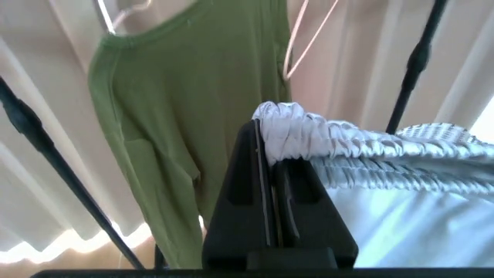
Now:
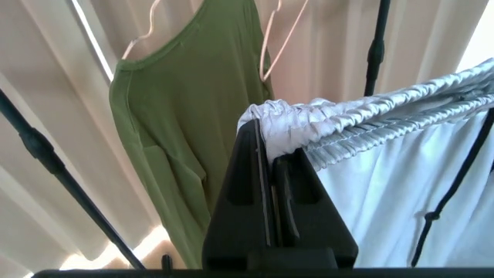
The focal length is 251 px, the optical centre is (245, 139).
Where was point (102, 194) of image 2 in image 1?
[98, 172]
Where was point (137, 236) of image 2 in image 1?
[130, 218]
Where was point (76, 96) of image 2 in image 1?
[79, 66]
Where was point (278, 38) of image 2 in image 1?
[304, 31]
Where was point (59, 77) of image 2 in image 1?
[62, 44]
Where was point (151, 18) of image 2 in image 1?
out of view
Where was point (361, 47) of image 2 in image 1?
[395, 52]
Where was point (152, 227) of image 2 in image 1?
hidden
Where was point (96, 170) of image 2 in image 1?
[93, 146]
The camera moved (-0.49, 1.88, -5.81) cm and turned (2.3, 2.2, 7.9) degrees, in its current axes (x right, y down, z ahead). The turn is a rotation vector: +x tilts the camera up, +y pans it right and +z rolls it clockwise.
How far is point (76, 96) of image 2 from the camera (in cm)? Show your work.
Same point in image 1: (79, 66)
Lens distortion: small
With the camera's turn undone = (79, 66) rotated by (-2.3, -2.2, -7.9) degrees = (58, 99)
Disparity in x = 58 - 76 = -18 px
Pixels from centre = 58 - 245 = -187 px
Depth = (focal length * move right - pixels from centre * move ahead) / disparity = (251 * (-0.49) - (-187) * (-5.81)) / (-18) = (-122.99 - 1086.47) / (-18) = -1209.46 / (-18) = 67.2 cm
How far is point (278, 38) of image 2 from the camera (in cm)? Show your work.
Same point in image 1: (304, 31)
Lens distortion: small
With the camera's turn undone = (304, 31) rotated by (-2.3, -2.2, -7.9) degrees = (279, 37)
Disparity in x = 279 - 278 = 1 px, too small to triangulate
Depth ≈ 74.6 cm
